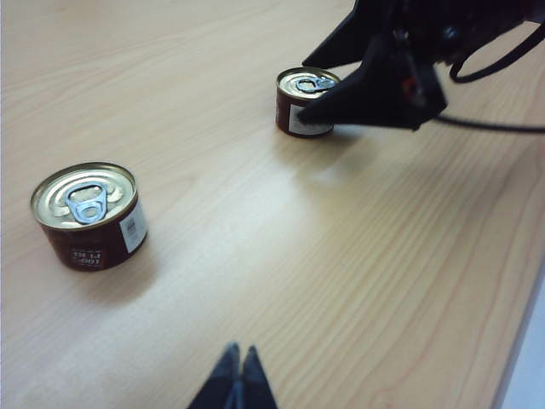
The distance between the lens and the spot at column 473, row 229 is 26 centimeters.
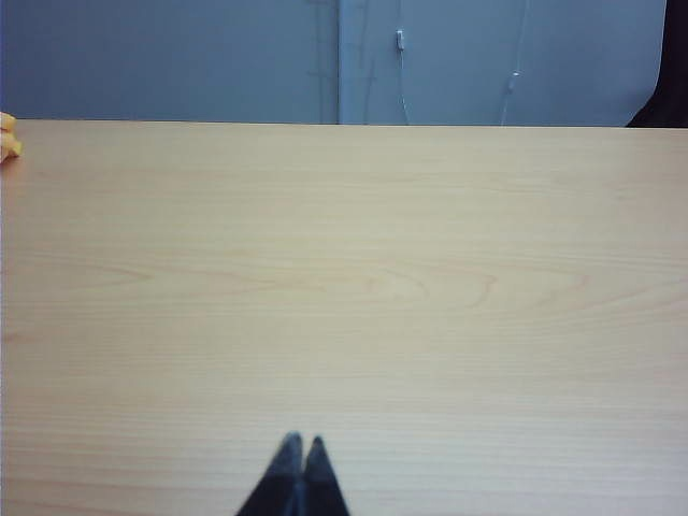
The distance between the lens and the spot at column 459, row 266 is 40 centimeters.
